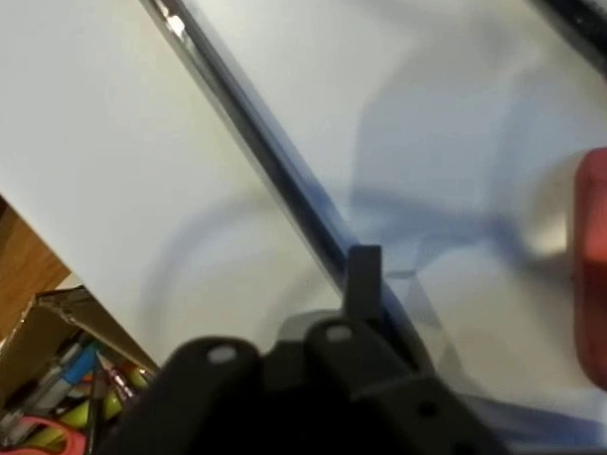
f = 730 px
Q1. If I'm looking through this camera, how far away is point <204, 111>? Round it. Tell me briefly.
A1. From the viewpoint of this photo, point <204, 111> is 19 centimetres away.

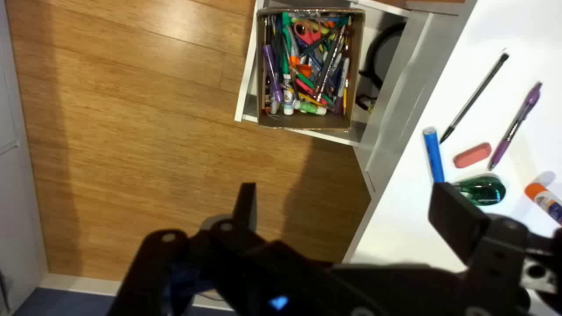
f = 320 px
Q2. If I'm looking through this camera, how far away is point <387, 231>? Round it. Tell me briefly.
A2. From the viewpoint of this photo, point <387, 231> is 58 centimetres away.

